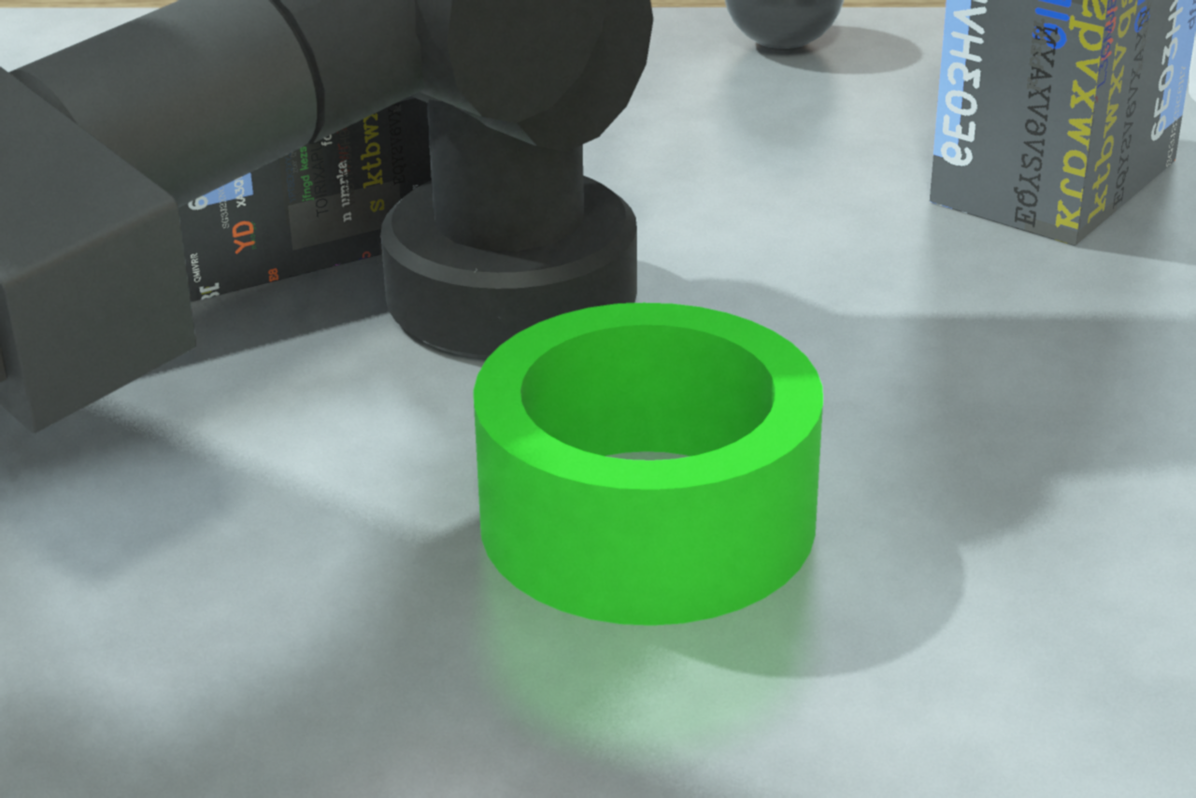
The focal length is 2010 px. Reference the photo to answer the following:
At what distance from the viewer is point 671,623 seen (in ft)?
1.905

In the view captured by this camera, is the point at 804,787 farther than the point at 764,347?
No

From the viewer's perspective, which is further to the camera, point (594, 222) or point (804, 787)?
point (594, 222)

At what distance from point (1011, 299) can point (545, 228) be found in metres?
0.176

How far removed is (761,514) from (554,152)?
17.5 cm

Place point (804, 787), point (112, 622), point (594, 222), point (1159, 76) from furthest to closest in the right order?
point (1159, 76)
point (594, 222)
point (112, 622)
point (804, 787)

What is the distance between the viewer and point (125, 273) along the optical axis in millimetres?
507

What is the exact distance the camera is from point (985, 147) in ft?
2.549

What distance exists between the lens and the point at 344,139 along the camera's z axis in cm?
74.1

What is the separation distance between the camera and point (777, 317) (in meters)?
0.729

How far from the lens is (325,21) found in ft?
1.910

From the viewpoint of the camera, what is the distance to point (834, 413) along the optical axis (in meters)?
0.675

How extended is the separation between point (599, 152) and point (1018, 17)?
0.626 feet

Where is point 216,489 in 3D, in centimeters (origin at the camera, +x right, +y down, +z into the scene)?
(-12.2, 2.9, 64.1)

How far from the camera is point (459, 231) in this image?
27.66 inches

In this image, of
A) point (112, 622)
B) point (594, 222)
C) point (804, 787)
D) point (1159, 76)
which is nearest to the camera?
point (804, 787)

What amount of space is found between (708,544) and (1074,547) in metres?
0.121

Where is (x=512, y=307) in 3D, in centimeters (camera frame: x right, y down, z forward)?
(-2.9, -3.1, 69.1)

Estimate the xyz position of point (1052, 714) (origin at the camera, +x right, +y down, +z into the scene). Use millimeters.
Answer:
(124, 86, 546)

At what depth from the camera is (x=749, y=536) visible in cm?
57.4

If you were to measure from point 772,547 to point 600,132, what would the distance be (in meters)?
0.175

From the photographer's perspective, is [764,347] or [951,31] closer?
[764,347]

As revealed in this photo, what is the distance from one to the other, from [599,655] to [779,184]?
1.006ft
